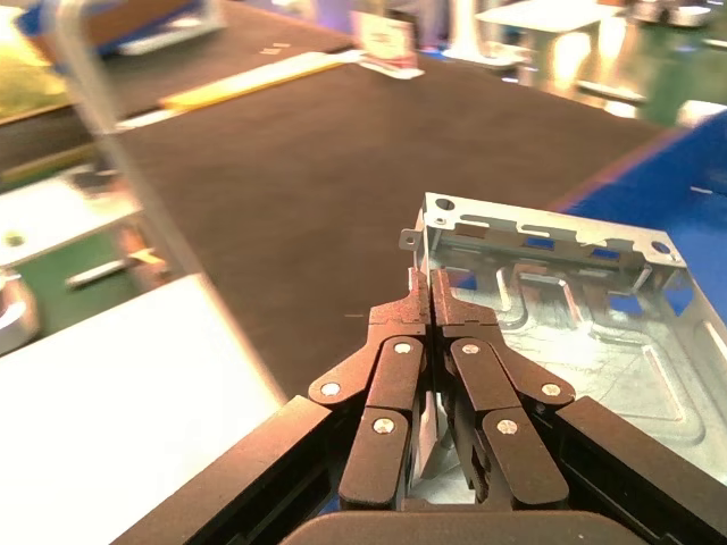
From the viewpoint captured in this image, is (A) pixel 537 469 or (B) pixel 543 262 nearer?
(A) pixel 537 469

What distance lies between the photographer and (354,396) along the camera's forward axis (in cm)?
10.1

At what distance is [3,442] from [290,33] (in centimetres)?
123.3

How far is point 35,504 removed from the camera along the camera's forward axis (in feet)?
2.167

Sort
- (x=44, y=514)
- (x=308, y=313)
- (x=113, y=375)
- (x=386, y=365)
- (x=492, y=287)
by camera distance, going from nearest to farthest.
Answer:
(x=386, y=365) → (x=492, y=287) → (x=308, y=313) → (x=44, y=514) → (x=113, y=375)

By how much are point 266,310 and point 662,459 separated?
1.580ft

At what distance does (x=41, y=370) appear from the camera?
2.810 ft

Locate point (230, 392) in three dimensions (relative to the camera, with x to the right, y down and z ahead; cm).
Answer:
(-19.8, 17.9, 74.9)

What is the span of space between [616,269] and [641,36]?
16.006 ft

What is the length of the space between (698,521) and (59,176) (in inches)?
69.29

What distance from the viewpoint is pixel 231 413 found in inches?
28.21

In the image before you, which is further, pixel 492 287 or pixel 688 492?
pixel 492 287

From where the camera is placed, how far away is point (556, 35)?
250.7cm

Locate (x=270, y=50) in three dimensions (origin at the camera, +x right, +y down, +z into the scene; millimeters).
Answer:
(-247, -597, 1351)

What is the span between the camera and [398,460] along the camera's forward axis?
8.0cm

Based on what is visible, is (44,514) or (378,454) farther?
(44,514)

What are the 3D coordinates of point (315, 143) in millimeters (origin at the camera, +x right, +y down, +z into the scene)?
(-80, -215, 837)

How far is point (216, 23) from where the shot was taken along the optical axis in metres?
1.661

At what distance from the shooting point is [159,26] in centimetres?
155.5

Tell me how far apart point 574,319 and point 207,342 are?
0.738m

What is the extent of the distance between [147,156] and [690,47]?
4.433 m

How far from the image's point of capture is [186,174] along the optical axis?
82.9cm

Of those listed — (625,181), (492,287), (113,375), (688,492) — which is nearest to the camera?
(688,492)
